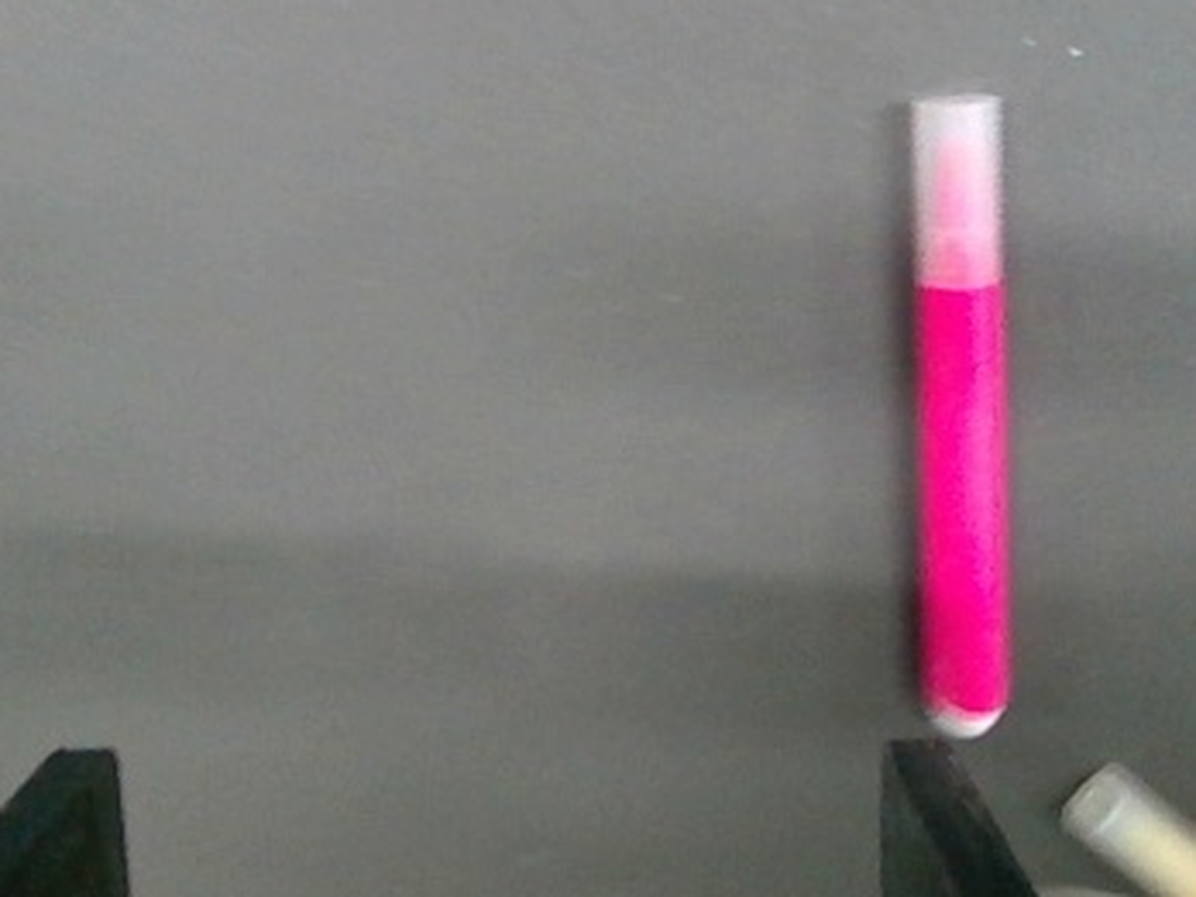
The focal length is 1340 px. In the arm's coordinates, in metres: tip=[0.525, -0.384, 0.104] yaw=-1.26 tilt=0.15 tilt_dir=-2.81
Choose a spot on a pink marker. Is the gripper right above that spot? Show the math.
Pink marker: at (960, 128)
Going straight down, the gripper lands at: (539, 496)
Error right in the picture ~ 0.084 m
Error up in the picture ~ 0.075 m
Picture right, in the arm's axes = (cos(yaw), sin(yaw)) = (cos(-1.26), sin(-1.26)) = (0.306, -0.952)
Picture up, in the arm's axes = (-sin(yaw), cos(yaw)) = (0.952, 0.306)
Move = error right * picture right + error up * picture up = 0.084 * (0.306, -0.952) + 0.075 * (0.952, 0.306) = (0.097, -0.057) m
Target = tip + move = (0.525, -0.384) + (0.097, -0.057) = (0.622, -0.441) m
Length of the move = sqrt(0.097**2 + (-0.057)**2) = 0.113 m
Lined up (within 0.02 m)? 0.113 >= 0.02, so no
